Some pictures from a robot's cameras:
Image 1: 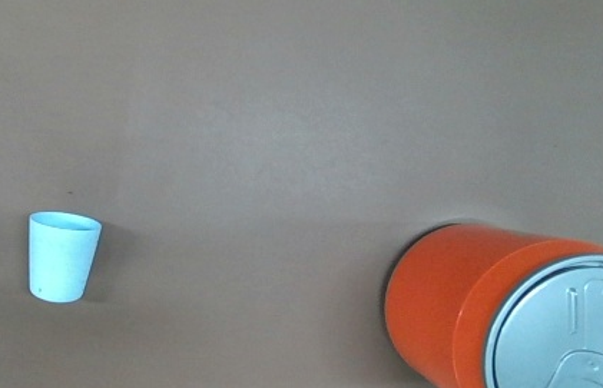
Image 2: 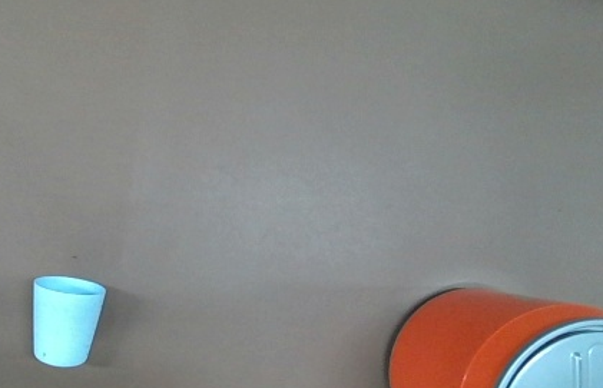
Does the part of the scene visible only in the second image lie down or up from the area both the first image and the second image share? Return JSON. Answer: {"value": "up"}
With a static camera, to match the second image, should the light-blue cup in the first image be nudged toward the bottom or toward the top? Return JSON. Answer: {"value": "toward the bottom"}
